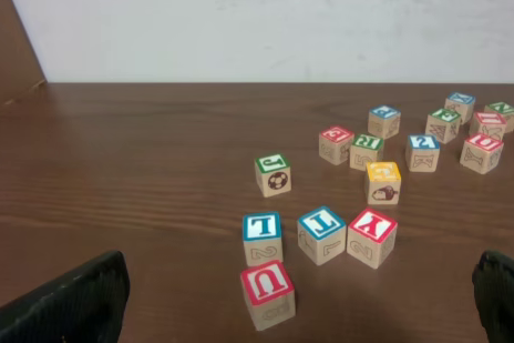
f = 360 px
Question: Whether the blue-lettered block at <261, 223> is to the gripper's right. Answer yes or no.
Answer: No

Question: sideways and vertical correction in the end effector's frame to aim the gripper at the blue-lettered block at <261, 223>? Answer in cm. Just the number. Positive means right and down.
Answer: [-2.9, 11.7]

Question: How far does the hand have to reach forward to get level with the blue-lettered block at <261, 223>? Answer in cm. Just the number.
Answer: 16.7

